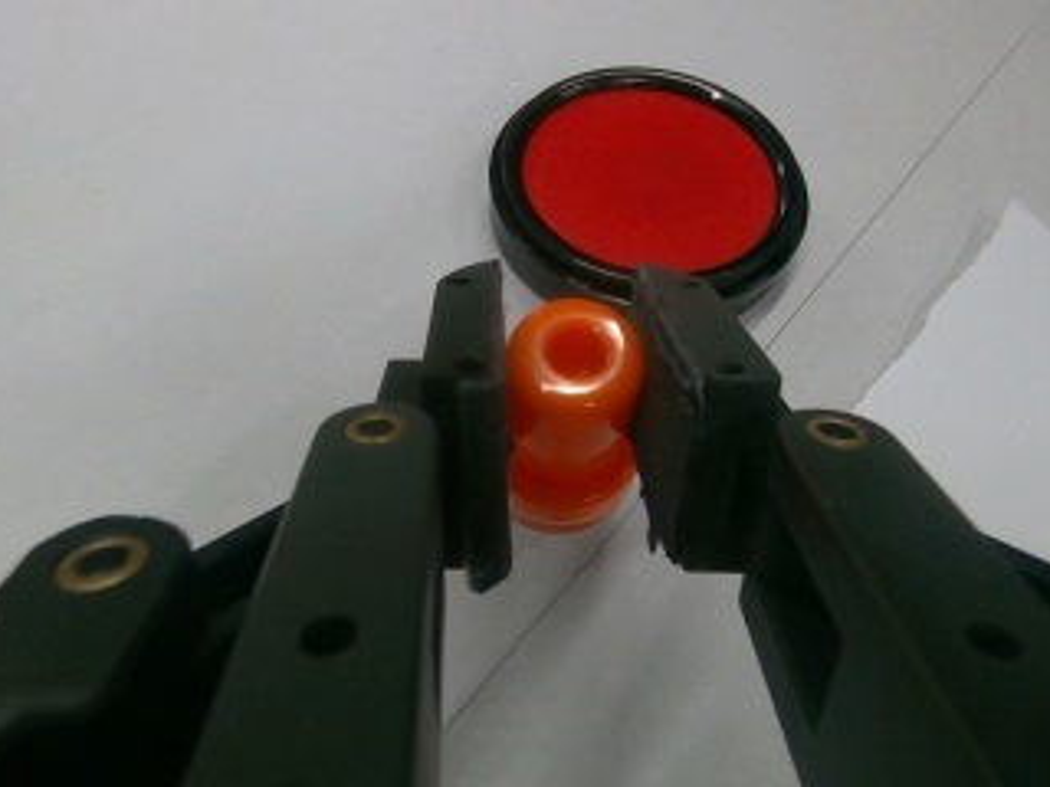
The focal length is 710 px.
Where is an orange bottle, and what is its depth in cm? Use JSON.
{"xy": [572, 342], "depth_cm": 9.9}
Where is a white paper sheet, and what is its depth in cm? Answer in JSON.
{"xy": [1041, 395], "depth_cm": 14.5}
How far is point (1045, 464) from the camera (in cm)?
13.8
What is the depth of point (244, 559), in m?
0.072
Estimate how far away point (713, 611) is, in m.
0.121
